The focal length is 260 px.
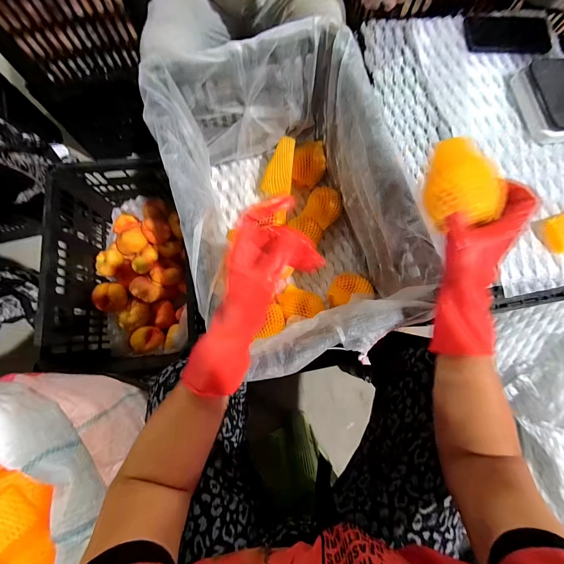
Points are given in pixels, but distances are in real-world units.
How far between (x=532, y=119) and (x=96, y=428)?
34.41 inches

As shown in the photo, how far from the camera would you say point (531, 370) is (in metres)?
0.756

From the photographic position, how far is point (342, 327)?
357mm

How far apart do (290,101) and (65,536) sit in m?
0.692

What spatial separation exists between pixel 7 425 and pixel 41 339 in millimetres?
341

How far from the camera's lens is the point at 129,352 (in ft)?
2.526

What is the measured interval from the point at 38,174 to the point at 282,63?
0.633 metres

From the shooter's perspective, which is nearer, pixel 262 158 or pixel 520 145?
pixel 520 145

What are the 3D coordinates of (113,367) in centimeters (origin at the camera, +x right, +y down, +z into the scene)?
(-45.8, 23.2, 71.7)

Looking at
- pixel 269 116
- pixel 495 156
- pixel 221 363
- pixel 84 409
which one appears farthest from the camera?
pixel 269 116

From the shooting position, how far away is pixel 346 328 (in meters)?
0.356

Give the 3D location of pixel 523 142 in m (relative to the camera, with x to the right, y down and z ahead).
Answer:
(0.437, -0.253, 0.479)

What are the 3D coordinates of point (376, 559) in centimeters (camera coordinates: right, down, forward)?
(8.3, 24.4, 23.2)

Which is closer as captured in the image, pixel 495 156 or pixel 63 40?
pixel 495 156

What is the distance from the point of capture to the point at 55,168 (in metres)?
0.640

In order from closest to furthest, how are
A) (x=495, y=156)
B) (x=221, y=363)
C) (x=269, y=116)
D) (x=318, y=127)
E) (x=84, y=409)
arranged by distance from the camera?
(x=221, y=363) < (x=84, y=409) < (x=495, y=156) < (x=269, y=116) < (x=318, y=127)

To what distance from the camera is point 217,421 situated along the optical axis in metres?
0.307

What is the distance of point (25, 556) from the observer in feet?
1.037

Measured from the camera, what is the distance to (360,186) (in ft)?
1.534

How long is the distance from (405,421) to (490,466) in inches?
4.44

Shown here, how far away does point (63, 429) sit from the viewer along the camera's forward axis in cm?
33.2

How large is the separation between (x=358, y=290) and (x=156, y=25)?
660mm
